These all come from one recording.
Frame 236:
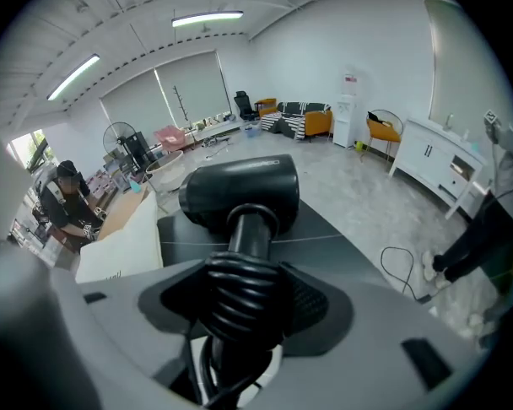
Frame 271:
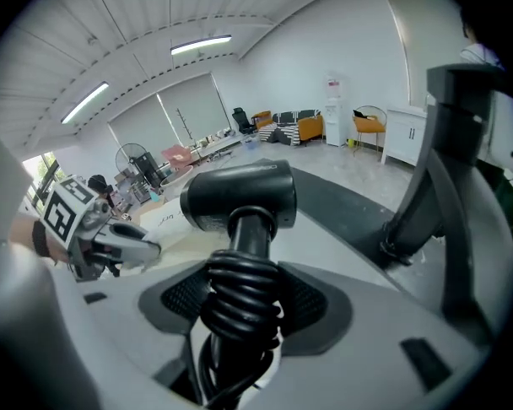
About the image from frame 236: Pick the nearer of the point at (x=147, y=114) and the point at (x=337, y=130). The point at (x=337, y=130).
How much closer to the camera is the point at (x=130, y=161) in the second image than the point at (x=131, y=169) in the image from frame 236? 0.52 m.
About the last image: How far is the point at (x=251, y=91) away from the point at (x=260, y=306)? 4.98 m.
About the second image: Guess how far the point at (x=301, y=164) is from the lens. 1.90 m.
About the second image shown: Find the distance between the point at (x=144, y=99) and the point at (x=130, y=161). 2.14 m.
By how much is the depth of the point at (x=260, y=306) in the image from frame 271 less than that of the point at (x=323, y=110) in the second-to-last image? 1.86 m.
